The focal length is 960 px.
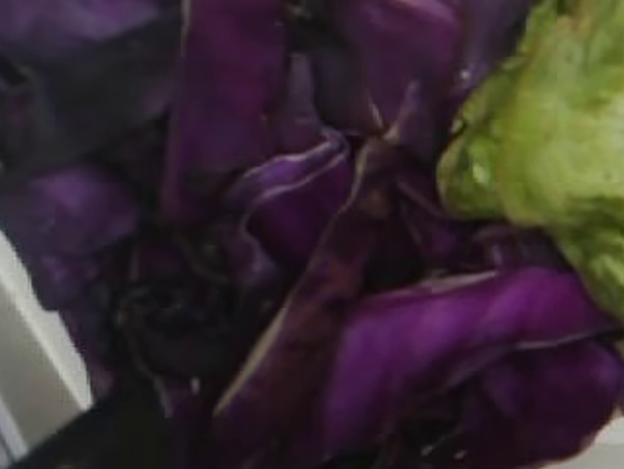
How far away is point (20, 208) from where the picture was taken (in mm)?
160

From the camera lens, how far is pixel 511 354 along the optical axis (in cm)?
16.9

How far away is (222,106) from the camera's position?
159mm

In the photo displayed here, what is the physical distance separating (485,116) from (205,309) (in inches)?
2.31

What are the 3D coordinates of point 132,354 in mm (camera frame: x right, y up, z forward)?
(-30, -20, 167)

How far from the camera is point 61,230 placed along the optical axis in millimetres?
161

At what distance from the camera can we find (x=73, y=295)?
0.164 metres

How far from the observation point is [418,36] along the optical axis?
159 millimetres

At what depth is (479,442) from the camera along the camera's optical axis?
16.8cm

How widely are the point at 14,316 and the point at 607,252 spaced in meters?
0.113

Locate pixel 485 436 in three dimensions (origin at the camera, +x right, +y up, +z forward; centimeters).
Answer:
(3.1, -3.6, 16.8)

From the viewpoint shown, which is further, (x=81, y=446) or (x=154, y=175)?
(x=154, y=175)

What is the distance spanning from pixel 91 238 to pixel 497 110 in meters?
0.070

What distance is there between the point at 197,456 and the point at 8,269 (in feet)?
0.189

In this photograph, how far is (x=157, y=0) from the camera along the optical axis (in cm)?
15.4

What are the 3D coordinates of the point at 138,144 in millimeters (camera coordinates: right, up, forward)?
(-28, 15, 163)

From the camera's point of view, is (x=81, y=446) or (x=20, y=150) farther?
(x=20, y=150)

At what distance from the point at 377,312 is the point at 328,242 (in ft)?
0.050

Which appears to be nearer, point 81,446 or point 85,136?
point 81,446

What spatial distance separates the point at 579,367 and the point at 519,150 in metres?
0.043

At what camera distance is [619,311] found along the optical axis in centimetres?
15.8
